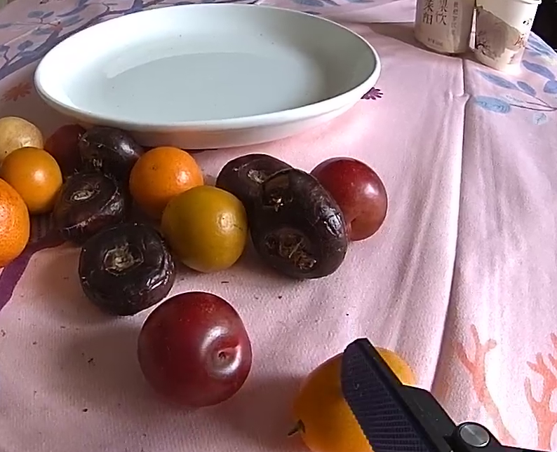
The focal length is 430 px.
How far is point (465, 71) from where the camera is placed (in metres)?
0.377

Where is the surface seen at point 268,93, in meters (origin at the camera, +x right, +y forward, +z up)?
(-0.005, 0.305, 0.095)

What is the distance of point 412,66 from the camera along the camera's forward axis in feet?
1.228

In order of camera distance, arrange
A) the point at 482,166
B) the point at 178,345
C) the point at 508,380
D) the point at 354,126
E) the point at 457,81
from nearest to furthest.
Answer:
1. the point at 178,345
2. the point at 508,380
3. the point at 482,166
4. the point at 354,126
5. the point at 457,81

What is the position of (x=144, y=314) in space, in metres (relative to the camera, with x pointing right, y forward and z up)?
(-0.055, 0.172, -0.037)

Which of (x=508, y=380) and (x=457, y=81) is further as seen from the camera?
(x=457, y=81)

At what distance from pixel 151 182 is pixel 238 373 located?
0.101 m

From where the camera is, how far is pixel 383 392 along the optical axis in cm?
9.6

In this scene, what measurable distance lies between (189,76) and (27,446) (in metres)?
0.287

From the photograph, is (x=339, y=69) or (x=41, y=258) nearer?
(x=41, y=258)

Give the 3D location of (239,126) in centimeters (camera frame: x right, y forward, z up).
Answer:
(-1.8, 21.2, 5.0)

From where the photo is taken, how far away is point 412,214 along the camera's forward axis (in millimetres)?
227

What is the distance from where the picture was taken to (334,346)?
0.166 metres

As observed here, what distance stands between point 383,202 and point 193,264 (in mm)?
92

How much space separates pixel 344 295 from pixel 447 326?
0.158 feet

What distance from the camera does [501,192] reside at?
24.3 centimetres

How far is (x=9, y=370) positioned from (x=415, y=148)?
0.262 m

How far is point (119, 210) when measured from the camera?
194 mm

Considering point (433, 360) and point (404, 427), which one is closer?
point (404, 427)

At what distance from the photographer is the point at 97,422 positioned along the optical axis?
132mm

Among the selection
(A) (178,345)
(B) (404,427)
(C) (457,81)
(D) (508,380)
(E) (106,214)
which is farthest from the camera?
(C) (457,81)

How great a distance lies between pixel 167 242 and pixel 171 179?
0.032 m

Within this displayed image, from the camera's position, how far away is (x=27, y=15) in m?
0.520
